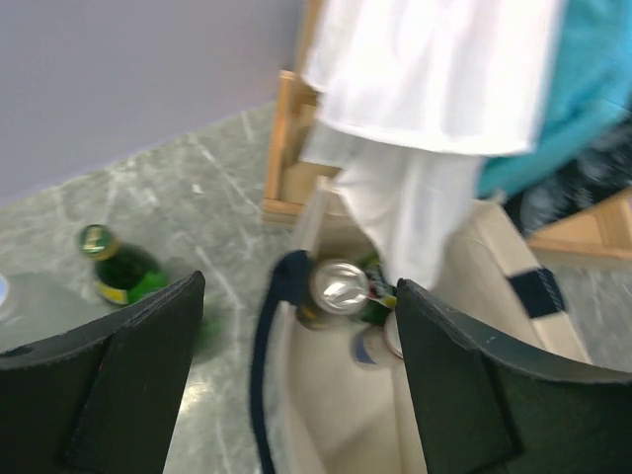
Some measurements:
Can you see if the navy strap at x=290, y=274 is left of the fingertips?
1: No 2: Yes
2
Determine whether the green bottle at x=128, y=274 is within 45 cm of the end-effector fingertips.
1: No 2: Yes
2
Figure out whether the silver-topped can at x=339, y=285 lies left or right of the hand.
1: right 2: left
1
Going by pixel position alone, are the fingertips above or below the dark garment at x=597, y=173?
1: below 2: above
1
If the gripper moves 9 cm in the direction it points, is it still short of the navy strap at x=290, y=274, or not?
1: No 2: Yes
1
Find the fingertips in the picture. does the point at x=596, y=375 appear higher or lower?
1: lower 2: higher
1
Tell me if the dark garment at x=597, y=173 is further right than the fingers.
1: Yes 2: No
1
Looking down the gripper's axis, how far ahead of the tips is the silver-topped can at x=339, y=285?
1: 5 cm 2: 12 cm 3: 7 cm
2
